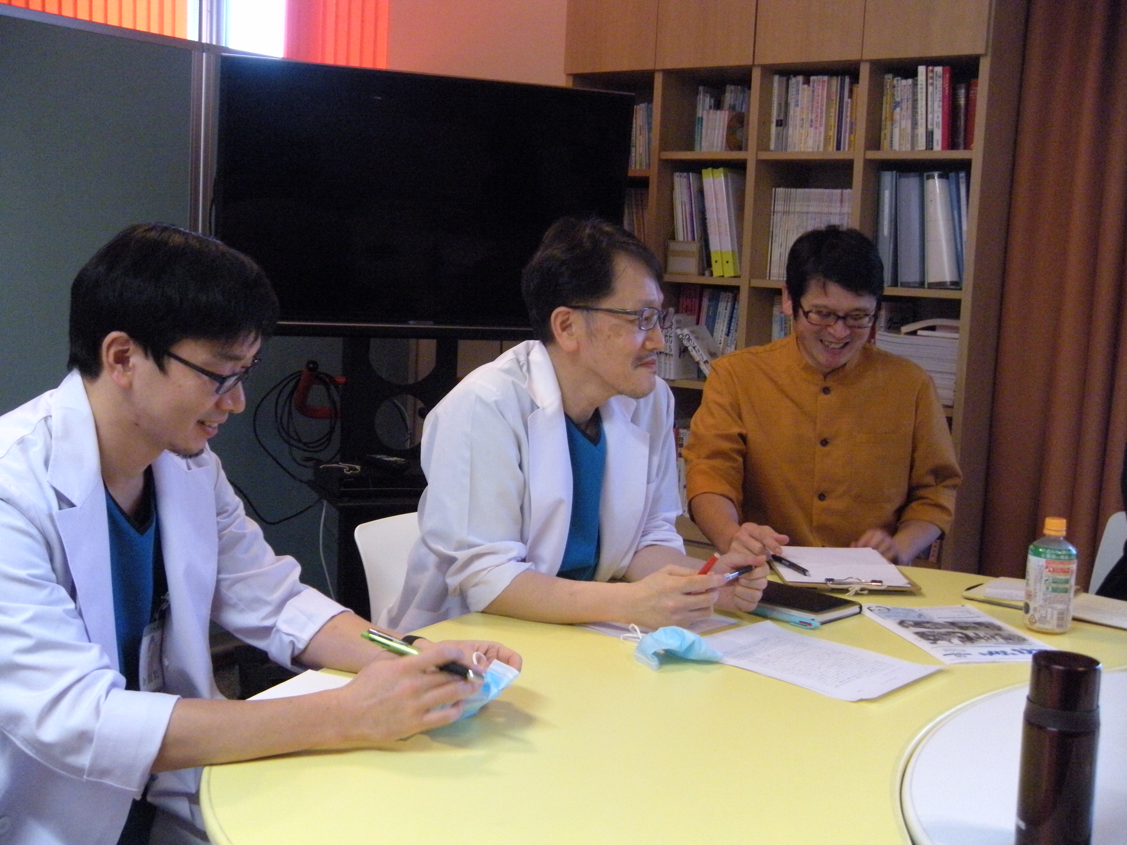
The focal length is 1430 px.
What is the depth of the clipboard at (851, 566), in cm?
246.6
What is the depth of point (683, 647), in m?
1.868
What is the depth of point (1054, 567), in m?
2.098
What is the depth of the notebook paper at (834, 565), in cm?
246.1
